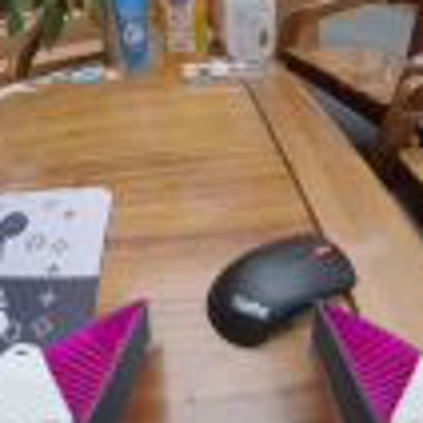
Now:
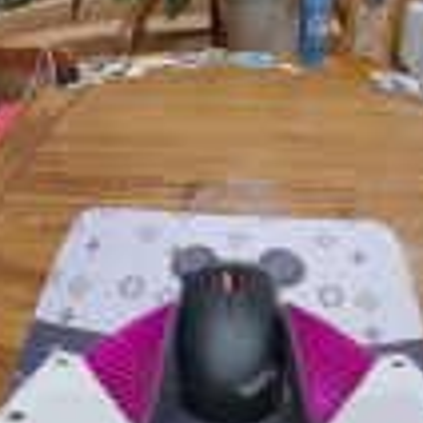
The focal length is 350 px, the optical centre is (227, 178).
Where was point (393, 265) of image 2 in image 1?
[97, 218]
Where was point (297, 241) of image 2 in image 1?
[31, 206]
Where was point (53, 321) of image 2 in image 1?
out of view
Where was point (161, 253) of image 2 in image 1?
out of view
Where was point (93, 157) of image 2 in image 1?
out of view
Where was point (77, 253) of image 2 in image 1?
out of view
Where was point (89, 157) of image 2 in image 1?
out of view
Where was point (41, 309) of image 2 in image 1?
out of view
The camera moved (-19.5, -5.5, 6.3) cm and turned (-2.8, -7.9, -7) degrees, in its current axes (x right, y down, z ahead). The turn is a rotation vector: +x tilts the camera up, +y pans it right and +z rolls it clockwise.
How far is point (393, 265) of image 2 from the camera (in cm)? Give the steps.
Same point in image 1: (97, 218)
Lens distortion: too large to triangulate
Estimated depth ≈ 23.1 cm
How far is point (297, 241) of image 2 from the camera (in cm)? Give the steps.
Same point in image 1: (31, 206)
Lens distortion: too large to triangulate
Estimated depth ≈ 25.3 cm
